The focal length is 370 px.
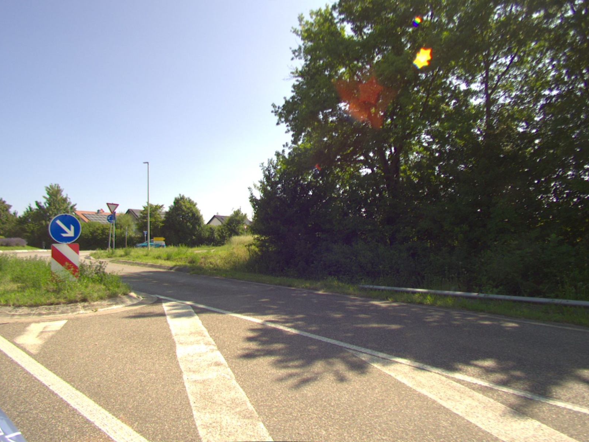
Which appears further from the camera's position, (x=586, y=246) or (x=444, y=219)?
(x=444, y=219)

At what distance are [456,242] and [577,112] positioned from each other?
5.84 meters

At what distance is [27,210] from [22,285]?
65151 mm

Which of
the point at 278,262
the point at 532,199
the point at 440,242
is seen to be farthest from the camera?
the point at 278,262

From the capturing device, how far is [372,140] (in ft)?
46.5

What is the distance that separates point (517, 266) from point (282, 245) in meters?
9.57

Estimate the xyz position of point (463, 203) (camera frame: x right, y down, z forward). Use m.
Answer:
(5.79, -0.59, 12.99)

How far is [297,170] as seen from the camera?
683 inches

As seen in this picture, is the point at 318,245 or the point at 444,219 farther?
the point at 318,245

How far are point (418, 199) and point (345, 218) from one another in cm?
313

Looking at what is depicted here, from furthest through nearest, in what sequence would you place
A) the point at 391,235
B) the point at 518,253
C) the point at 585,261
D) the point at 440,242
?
the point at 391,235, the point at 440,242, the point at 518,253, the point at 585,261

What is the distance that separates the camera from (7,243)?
107ft

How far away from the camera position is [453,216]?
12.8 m

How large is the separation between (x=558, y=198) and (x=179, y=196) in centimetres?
5720

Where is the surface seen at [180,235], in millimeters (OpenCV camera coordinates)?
(-19368, 2470, 61194)

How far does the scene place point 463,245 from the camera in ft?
44.7

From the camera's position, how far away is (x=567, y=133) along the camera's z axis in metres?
11.4

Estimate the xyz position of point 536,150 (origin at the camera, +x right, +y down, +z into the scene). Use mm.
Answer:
(8785, -2506, 13846)

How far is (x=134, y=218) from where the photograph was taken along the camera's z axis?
241ft

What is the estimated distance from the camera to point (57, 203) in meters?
57.6

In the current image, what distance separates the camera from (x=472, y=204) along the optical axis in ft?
42.4

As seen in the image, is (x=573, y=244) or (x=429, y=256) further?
(x=429, y=256)

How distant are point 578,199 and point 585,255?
386 centimetres
